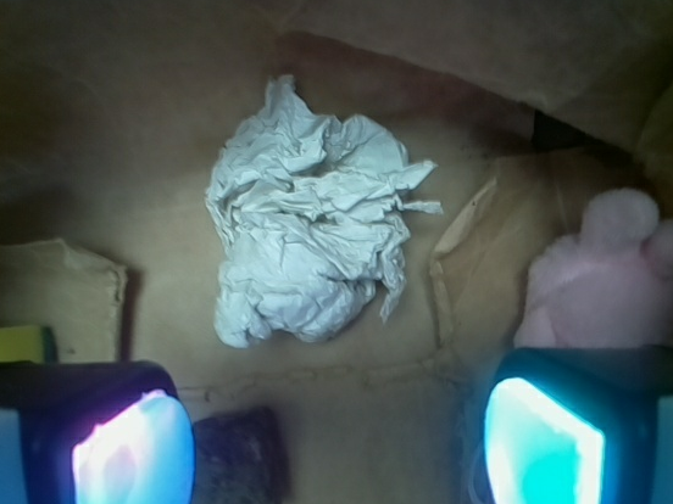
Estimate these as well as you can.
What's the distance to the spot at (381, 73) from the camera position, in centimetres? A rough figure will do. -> 12 centimetres
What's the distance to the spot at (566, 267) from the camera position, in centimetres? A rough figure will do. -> 11 centimetres
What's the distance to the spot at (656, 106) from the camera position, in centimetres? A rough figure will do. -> 7 centimetres
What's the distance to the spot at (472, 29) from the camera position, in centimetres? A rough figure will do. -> 7 centimetres
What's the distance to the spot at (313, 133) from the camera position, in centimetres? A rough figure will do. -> 11 centimetres
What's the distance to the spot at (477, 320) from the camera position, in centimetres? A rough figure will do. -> 13 centimetres
